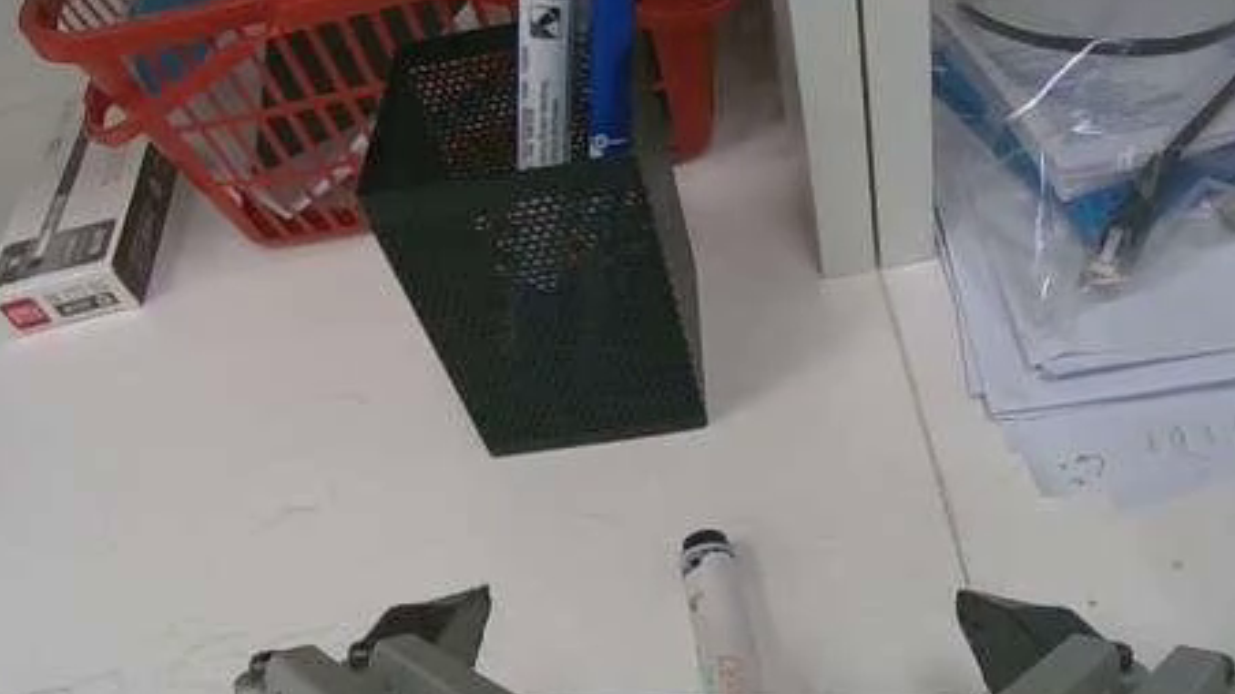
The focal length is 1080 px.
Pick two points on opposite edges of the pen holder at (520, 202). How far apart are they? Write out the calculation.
Real span: about 12.4 cm
Edge pixels: (488, 31), (565, 442)
Span in the image = sqrt((565 - 488)^2 + (442 - 31)^2) = 418 px
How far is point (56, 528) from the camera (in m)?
0.359
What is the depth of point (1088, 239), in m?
0.328
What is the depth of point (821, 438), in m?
0.325
